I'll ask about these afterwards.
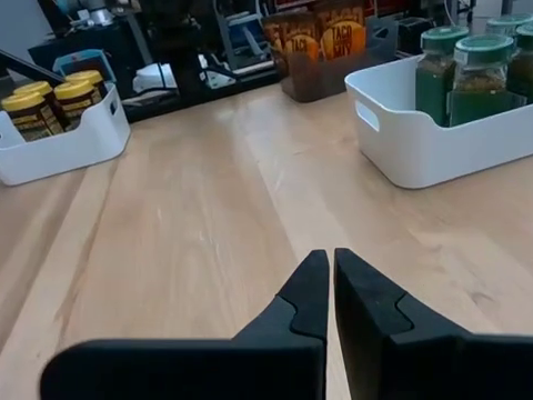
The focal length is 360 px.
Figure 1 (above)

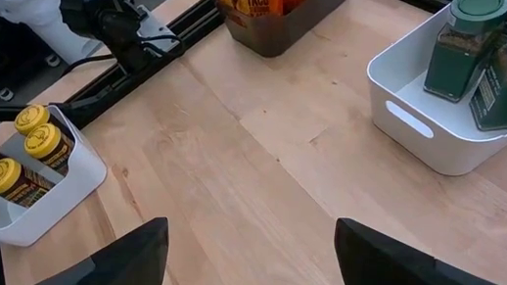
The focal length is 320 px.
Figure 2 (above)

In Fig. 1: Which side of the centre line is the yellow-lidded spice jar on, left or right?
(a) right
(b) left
(b) left
